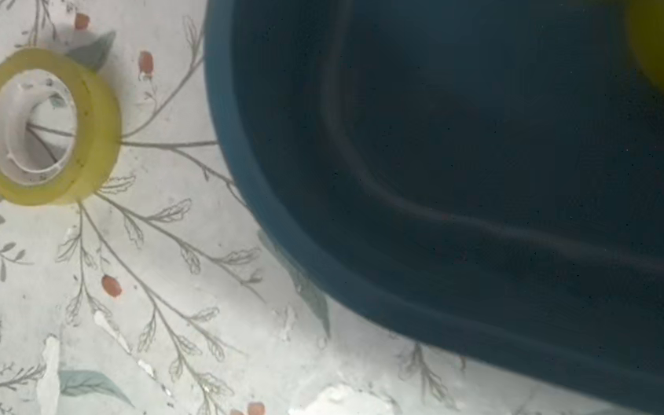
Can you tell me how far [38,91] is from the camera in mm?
162

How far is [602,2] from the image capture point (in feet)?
0.504

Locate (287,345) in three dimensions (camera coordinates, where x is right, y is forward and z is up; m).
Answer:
(-0.015, 0.165, -0.039)

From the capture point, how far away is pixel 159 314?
169 millimetres

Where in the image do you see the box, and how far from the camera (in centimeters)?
[468, 174], 15.9 centimeters

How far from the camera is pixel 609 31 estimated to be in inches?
6.10

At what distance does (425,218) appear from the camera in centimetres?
15.9

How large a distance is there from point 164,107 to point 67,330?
82 mm

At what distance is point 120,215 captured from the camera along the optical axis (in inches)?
6.70

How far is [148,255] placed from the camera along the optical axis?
16.9cm

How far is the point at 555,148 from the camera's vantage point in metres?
0.157

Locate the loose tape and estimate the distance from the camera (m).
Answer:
[48,126], 0.172 m

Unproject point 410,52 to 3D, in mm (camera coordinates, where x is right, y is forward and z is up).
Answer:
(20, 160, 42)

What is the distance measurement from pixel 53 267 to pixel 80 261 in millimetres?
12

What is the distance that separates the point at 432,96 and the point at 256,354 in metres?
0.088

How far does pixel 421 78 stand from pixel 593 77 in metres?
0.041

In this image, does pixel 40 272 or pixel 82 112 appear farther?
pixel 40 272
